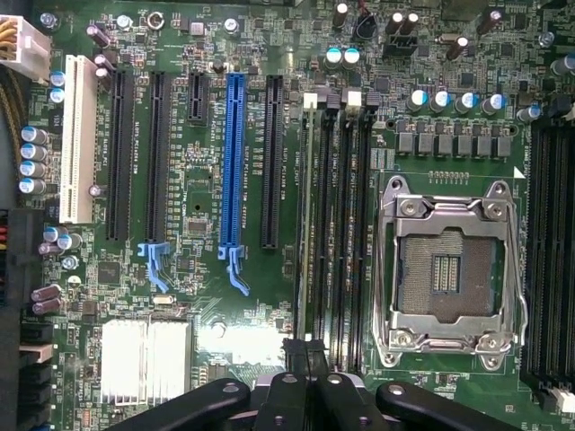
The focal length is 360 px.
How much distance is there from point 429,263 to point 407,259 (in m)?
0.01

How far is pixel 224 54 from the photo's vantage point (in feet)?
0.63

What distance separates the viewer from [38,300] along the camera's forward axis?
0.18 metres

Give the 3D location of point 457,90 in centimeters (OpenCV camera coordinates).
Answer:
(9.3, -7.1, 19.1)

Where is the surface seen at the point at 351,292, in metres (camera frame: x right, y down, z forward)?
(0.035, 0.039, 0.191)

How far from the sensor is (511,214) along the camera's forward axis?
187mm

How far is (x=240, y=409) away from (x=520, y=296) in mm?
167

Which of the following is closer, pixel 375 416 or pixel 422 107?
pixel 375 416

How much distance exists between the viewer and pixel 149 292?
0.19 meters

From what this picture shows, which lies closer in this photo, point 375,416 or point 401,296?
point 375,416

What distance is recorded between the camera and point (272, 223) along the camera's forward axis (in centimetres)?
18.9

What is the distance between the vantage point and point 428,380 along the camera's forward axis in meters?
0.19

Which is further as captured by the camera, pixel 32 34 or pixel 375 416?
pixel 32 34

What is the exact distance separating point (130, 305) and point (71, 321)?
34mm

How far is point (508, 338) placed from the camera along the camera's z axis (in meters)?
0.19

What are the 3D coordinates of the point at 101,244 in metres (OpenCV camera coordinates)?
(-0.102, 0.014, 0.193)

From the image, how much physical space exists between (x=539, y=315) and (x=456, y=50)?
148 millimetres

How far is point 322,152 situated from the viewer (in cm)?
18.9

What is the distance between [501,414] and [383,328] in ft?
0.27

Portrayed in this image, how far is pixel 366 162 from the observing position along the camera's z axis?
0.621 feet

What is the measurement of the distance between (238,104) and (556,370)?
0.22 meters
